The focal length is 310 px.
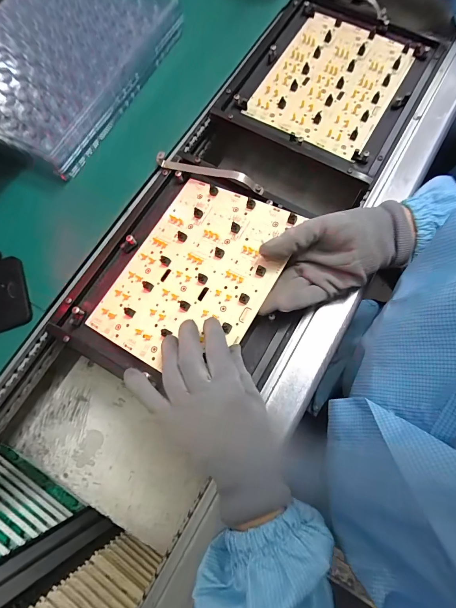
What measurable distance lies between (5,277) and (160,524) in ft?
1.12

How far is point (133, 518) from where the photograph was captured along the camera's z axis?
1.284 ft

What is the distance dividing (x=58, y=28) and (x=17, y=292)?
1.125 feet

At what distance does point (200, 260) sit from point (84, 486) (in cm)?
32.4

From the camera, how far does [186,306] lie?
336 millimetres

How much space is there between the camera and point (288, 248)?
11.98 inches

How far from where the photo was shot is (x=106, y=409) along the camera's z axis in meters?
0.43

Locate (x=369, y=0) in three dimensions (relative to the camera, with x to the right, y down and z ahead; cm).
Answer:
(19.6, -41.3, 43.2)

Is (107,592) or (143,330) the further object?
(107,592)

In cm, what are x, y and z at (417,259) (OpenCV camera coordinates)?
(16.5, -3.8, 26.0)

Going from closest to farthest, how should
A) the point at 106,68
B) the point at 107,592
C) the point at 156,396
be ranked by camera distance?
the point at 156,396, the point at 106,68, the point at 107,592

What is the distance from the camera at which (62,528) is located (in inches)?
21.49

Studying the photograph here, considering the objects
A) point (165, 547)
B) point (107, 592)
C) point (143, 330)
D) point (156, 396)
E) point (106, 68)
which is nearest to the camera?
point (156, 396)

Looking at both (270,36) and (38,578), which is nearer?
(38,578)

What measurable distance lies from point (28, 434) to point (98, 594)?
0.25 metres

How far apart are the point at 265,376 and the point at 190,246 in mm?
170

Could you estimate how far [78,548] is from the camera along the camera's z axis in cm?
47.1

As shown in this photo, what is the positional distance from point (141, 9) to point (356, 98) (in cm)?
30.5

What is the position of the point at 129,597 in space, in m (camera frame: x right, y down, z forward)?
(-0.147, 0.447, 0.472)

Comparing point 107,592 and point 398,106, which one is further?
point 107,592

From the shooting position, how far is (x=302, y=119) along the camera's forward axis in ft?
1.37

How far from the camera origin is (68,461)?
418 millimetres

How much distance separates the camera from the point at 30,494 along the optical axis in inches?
23.87
